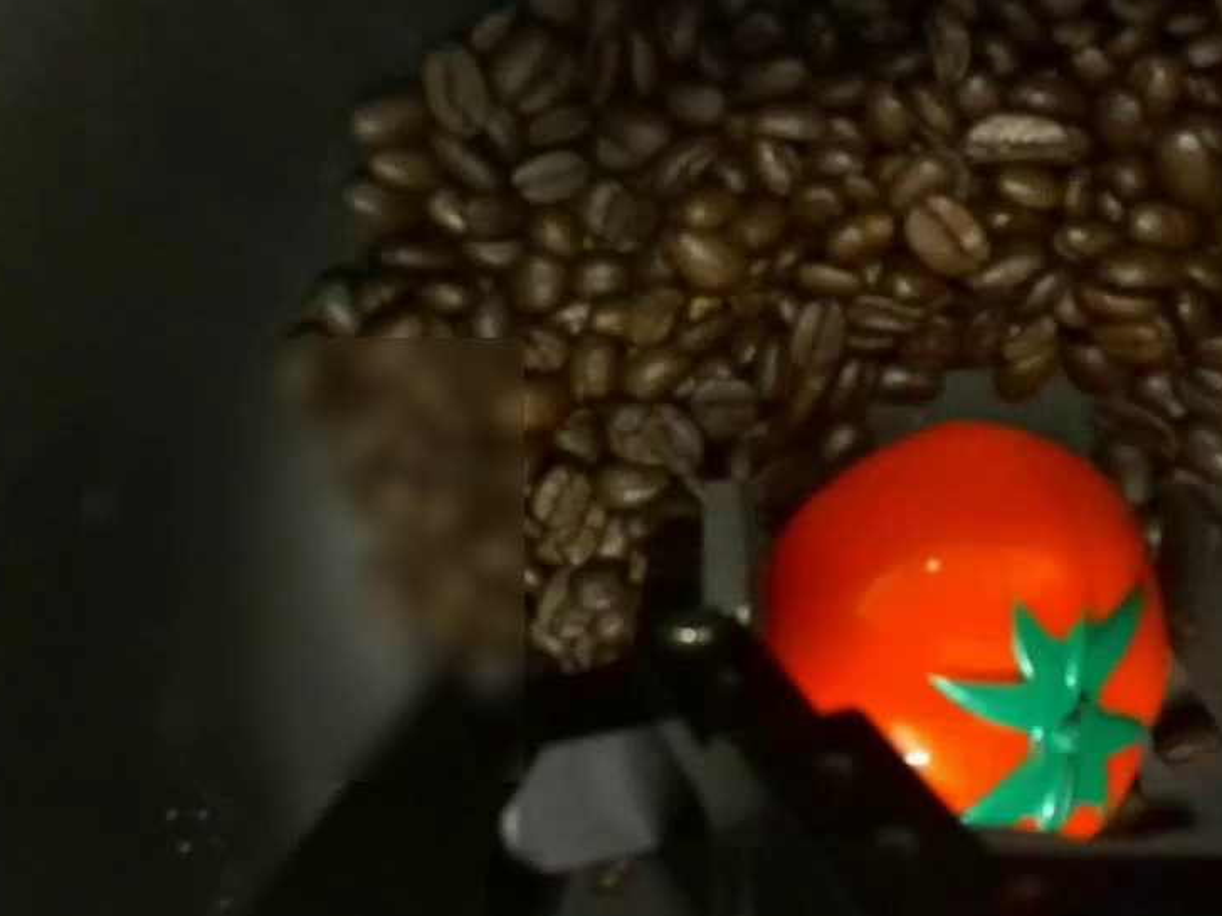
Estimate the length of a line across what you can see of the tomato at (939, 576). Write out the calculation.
True size ≈ 4.9 cm
Opposite edges: (824, 490), (1145, 731)
Apparent size = √((1145 - 824)² + (731 - 490)²) = 401 px
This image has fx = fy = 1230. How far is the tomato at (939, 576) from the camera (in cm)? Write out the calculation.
Depth = focal length × true size / apparent size = 1230 × 4.9 / 401 = 15.0 cm
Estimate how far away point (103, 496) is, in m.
0.159
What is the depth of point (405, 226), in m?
0.181
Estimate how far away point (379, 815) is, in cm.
9.6
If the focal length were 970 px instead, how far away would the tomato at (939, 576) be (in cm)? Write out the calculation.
Depth = focal length × true size / apparent size = 970 × 4.9 / 401 = 11.9 cm
